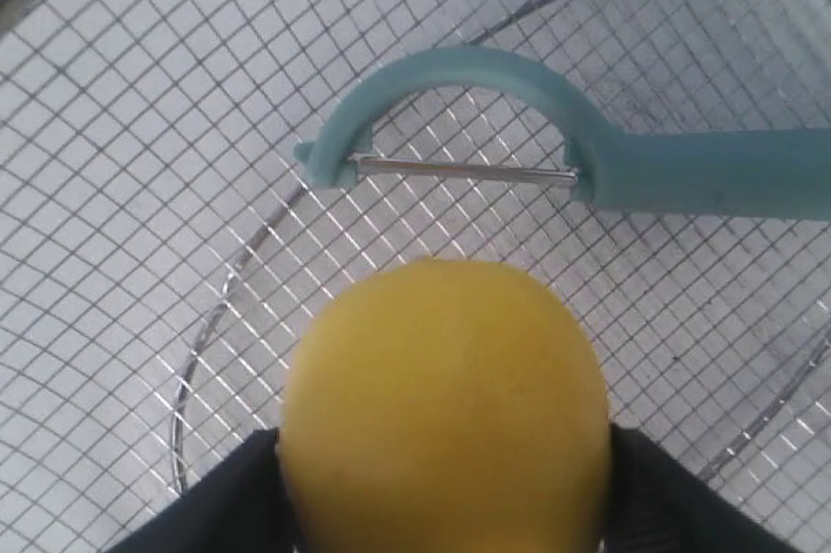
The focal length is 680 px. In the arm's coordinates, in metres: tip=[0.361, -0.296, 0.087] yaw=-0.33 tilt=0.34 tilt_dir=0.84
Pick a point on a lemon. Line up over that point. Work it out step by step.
Lemon: at (447, 443)
Going straight down, the gripper lands at: (447, 477)
Offset right in the picture: about -0.003 m
Offset up in the picture: about 0.013 m
Picture right, in the arm's axes = (cos(yaw), sin(yaw)) = (cos(-0.33), sin(-0.33)) = (0.946, -0.324)
Picture up, in the arm's axes = (-sin(yaw), cos(yaw)) = (0.324, 0.946)
Move = offset right * picture right + offset up * picture up = -0.003 * (0.946, -0.324) + 0.013 * (0.324, 0.946) = (0.001, 0.013) m
Target = tip + move = (0.361, -0.296) + (0.001, 0.013) = (0.362, -0.283) m
Distance to move = sqrt(0.001^2 + 0.013^2) = 0.013 m
Lined up already (within 0.02 m)? 0.013 < 0.02, so yes
